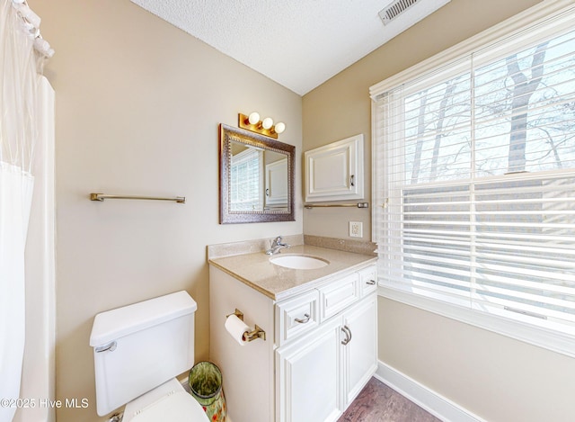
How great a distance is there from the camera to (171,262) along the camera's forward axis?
1209 mm

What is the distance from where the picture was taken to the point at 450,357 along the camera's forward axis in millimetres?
1146

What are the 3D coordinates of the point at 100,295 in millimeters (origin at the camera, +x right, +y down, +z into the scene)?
(-960, 433, 1003)

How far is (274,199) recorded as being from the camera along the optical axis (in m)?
1.74

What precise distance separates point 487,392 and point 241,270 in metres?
1.46

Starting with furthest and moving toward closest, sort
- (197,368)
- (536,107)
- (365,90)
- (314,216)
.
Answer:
(314,216) > (365,90) > (197,368) > (536,107)

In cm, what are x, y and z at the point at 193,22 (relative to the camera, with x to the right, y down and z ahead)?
(-59, -118, 123)

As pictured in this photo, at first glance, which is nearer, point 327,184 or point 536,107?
point 536,107

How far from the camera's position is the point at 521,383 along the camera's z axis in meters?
0.95

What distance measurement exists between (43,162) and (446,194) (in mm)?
1994

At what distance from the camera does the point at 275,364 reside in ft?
2.69

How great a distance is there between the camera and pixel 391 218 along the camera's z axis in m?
1.38

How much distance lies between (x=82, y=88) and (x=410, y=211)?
6.45 feet

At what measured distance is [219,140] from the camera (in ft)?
4.62

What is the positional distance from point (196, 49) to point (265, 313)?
1.69 metres

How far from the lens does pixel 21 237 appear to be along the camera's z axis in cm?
68

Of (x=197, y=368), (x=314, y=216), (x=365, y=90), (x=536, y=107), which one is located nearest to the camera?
(x=536, y=107)

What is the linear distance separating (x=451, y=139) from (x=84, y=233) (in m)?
2.03

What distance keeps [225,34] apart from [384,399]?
8.65ft

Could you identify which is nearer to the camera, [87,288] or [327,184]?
[87,288]

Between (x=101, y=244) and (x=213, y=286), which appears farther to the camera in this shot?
(x=213, y=286)

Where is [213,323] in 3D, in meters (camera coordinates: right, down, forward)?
(-0.49, 0.74, 1.29)

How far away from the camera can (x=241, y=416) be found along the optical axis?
1019mm
